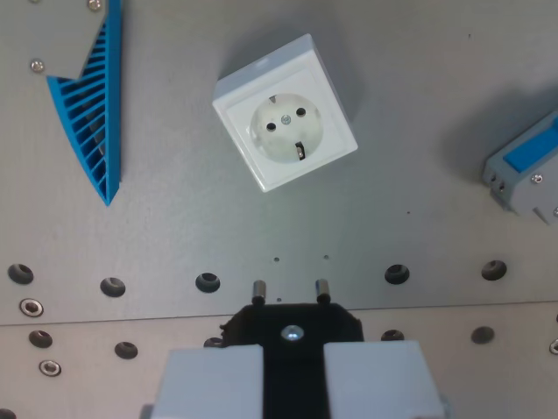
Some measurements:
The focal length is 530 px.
[request] Locate a grey plate with one point.
[reply] x=367, y=218
[request] Taking depth into account, what's the distance between point x=451, y=344 and point x=179, y=337?
[reply] 8.4 inches.
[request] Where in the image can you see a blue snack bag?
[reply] No blue snack bag in view.
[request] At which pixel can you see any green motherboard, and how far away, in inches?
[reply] No green motherboard in view.
